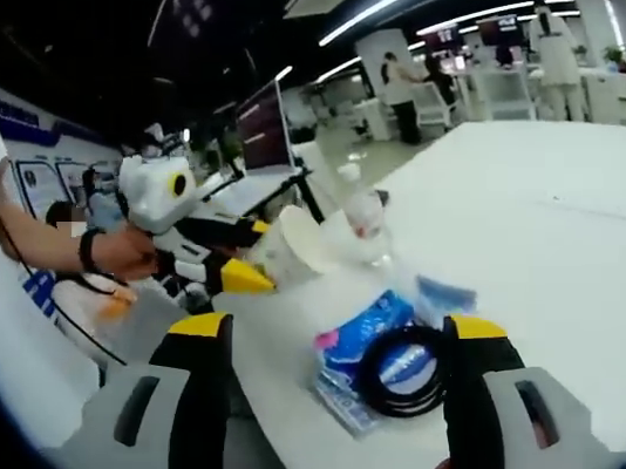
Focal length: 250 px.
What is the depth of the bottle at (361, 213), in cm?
38.5
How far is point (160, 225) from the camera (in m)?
0.203
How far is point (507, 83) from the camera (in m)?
1.701
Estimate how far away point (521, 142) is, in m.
0.600
